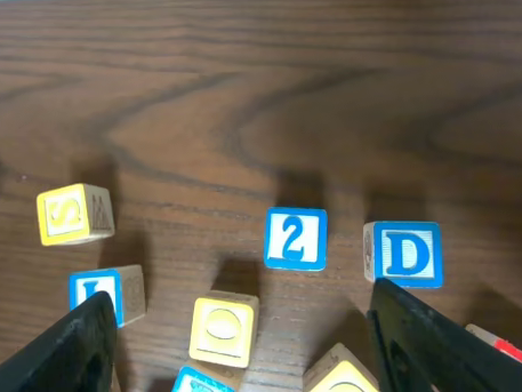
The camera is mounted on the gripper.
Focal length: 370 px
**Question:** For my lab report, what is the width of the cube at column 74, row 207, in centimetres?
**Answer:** Around 4.0 cm.

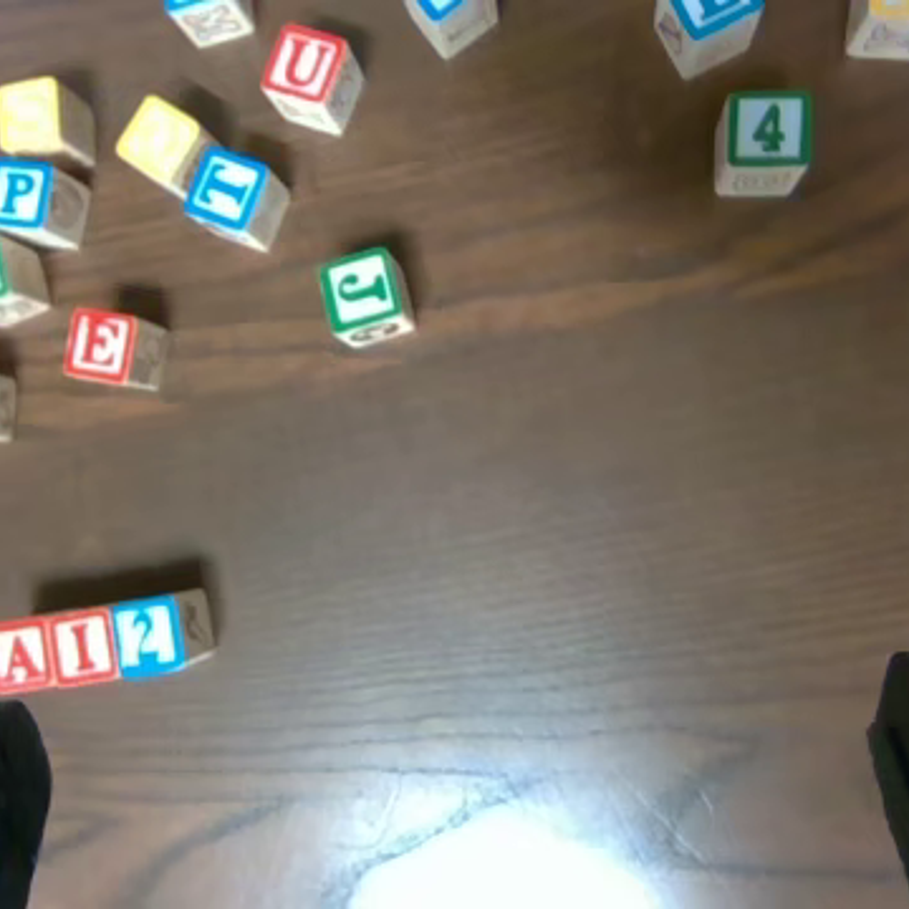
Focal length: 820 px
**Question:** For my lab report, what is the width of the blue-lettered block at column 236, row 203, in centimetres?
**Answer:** Around 4.1 cm.

